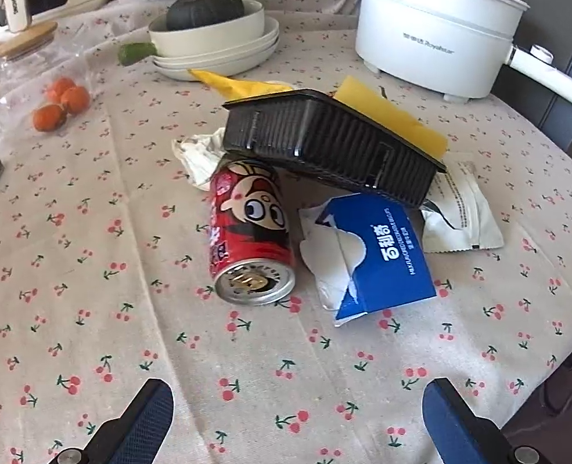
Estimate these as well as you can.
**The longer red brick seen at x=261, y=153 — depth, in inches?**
I can't spot any longer red brick.

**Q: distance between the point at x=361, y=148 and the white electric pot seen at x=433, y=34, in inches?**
12.2 inches

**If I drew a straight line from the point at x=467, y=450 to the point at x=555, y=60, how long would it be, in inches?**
26.2 inches

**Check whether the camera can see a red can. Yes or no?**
yes

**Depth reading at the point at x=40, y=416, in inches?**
6.4 inches

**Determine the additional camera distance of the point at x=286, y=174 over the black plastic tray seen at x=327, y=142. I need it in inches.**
5.4 inches

